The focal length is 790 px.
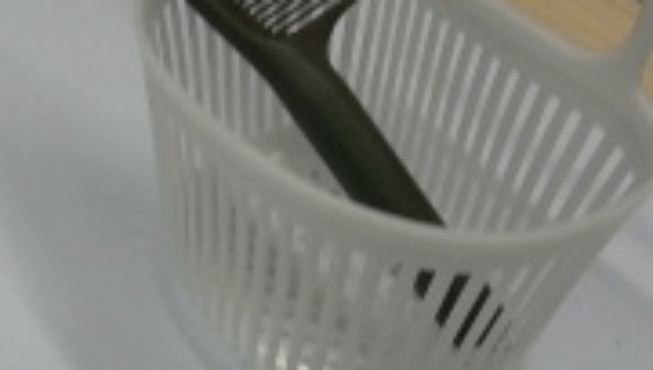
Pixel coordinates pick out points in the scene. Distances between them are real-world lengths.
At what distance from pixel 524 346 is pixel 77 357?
134mm

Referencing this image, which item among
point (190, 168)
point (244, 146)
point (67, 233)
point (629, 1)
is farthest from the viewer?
point (629, 1)

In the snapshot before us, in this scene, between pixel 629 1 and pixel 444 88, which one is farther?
pixel 629 1

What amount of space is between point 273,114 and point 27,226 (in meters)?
0.097

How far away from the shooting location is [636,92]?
19.9cm

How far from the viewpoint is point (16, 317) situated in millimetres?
246

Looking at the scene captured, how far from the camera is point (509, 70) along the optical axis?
0.757ft

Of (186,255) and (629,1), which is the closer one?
(186,255)

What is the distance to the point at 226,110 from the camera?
272 mm

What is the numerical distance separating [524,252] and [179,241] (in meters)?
0.104

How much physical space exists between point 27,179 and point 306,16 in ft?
0.421

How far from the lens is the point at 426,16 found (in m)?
0.248

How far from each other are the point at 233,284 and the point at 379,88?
0.305 ft

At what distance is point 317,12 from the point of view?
0.237 metres

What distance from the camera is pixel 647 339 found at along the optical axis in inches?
10.52

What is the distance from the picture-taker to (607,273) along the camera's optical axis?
0.934ft

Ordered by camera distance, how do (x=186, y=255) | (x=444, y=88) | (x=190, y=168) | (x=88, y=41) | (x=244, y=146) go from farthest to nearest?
(x=88, y=41) → (x=444, y=88) → (x=186, y=255) → (x=190, y=168) → (x=244, y=146)

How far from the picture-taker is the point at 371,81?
271 millimetres

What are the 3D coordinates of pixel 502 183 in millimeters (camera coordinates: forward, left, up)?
(244, -51, 0)

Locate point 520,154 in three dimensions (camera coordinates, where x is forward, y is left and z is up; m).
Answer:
(0.235, -0.054, 0.008)

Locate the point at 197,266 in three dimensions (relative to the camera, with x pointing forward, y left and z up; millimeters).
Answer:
(223, 37, -23)

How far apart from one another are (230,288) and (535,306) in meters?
0.079

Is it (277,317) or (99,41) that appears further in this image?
(99,41)
